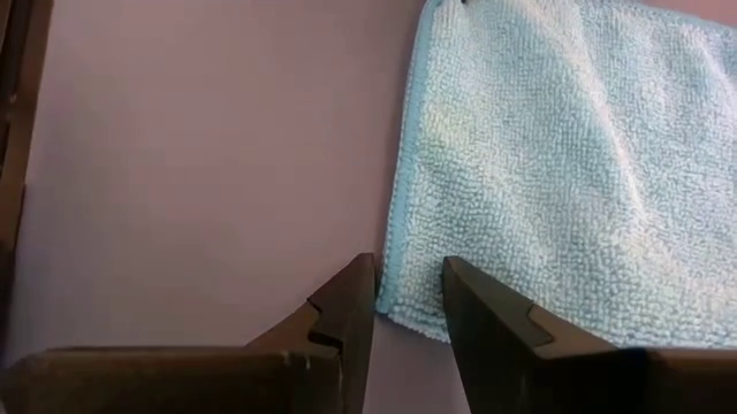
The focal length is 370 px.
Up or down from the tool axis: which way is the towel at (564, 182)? up
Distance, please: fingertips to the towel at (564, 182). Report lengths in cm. 6.3
